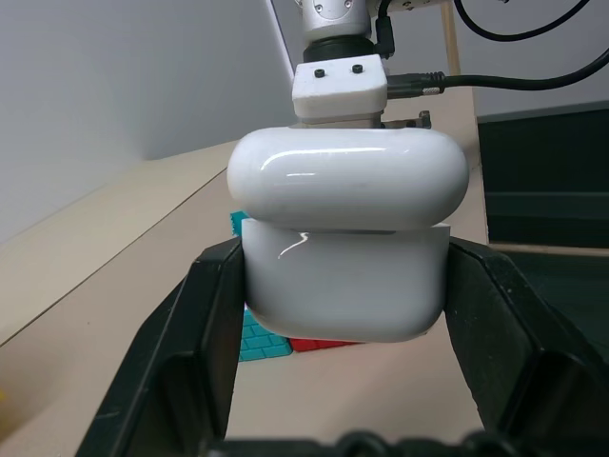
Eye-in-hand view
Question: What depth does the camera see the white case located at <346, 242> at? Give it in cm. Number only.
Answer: 8.5

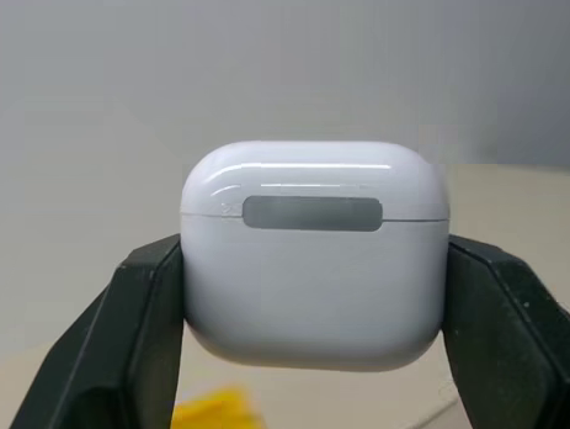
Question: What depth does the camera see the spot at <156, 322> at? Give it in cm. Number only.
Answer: 7.1

